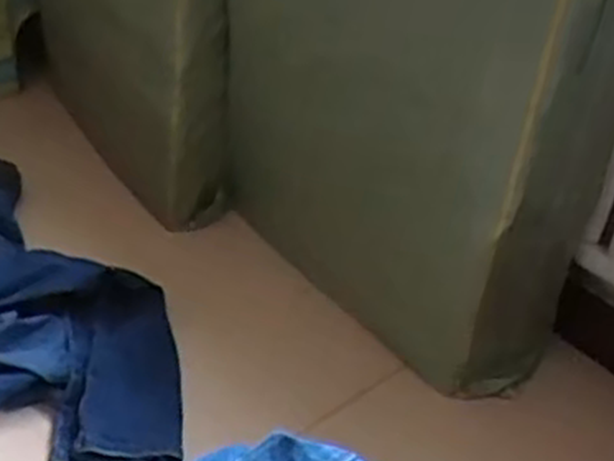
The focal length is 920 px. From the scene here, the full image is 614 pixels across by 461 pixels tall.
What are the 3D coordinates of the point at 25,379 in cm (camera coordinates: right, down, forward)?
(-35.9, 19.1, 113.7)

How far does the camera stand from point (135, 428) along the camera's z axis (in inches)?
44.67

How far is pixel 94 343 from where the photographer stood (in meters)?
1.214

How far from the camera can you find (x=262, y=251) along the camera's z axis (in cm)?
151.8

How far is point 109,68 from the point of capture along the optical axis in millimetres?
1363

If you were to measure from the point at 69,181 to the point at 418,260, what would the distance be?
0.878 metres

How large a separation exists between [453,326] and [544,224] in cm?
19.2

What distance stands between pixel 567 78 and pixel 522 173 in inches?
4.22

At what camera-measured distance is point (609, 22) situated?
0.935 metres

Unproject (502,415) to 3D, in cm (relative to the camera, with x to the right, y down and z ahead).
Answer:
(27.6, 26.7, 138.0)

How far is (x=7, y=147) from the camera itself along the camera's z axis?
178.9 centimetres

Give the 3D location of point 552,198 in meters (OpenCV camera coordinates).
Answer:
(0.264, -0.035, 1.067)

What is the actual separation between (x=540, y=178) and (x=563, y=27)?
173mm

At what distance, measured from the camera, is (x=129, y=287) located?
4.359 ft

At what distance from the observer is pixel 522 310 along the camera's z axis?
1.212 meters

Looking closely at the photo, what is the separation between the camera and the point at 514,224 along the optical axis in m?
1.065
